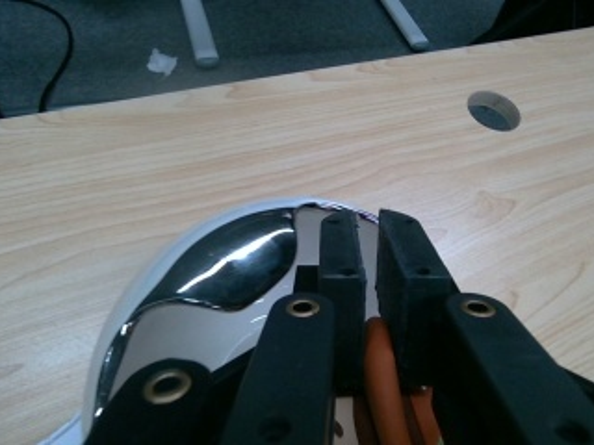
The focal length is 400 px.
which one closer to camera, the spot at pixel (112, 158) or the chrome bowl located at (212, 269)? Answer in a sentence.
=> Out of the spot at pixel (112, 158) and the chrome bowl located at (212, 269), closest to the camera is the chrome bowl located at (212, 269).
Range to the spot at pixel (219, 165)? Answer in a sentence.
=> The spot at pixel (219, 165) has a depth from the camera of 28.8 cm.
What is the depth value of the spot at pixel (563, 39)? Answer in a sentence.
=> Along the camera's viewing axis, the spot at pixel (563, 39) is 41.6 cm out.
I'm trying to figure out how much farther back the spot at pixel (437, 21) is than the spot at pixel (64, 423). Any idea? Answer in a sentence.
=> The depth of the spot at pixel (437, 21) exceeds that of the spot at pixel (64, 423) by 133.6 cm.
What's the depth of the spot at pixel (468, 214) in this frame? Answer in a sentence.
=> The spot at pixel (468, 214) is at a depth of 28.6 cm.
